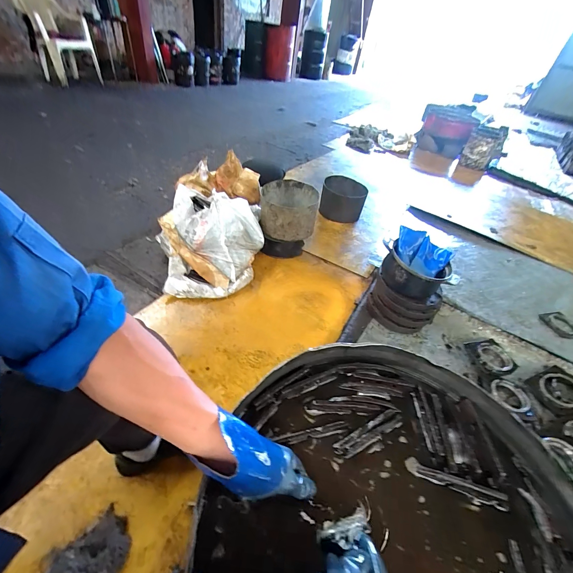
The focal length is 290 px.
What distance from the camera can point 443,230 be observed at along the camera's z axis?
185.6 cm

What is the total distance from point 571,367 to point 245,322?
123.6 centimetres

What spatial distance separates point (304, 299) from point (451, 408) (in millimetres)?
764

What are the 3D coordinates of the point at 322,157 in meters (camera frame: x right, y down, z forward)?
(0.277, -0.994, 2.263)

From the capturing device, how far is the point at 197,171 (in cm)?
126.6

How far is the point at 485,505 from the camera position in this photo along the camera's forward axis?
1.555 feet

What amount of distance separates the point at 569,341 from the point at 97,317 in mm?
1756

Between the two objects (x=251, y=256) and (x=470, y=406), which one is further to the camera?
(x=251, y=256)

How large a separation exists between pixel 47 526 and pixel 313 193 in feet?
4.448

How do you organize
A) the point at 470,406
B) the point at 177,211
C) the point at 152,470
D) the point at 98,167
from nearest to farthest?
the point at 470,406 < the point at 152,470 < the point at 177,211 < the point at 98,167

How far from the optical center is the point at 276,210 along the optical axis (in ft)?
4.090

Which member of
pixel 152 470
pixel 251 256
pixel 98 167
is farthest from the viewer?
pixel 98 167

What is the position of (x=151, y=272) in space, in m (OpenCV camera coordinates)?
(-0.564, -0.059, 1.225)

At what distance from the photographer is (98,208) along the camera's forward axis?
59.34 inches

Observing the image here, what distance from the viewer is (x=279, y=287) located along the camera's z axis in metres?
1.322

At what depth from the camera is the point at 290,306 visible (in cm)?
124.4

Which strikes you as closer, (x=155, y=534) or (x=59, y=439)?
(x=59, y=439)

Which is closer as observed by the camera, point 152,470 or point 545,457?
point 545,457

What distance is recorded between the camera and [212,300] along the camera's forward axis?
3.893 ft

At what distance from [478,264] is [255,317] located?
1320mm

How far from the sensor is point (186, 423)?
0.368 metres

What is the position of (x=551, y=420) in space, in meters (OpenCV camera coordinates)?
(0.871, 0.442, 0.968)

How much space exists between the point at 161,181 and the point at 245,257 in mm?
837
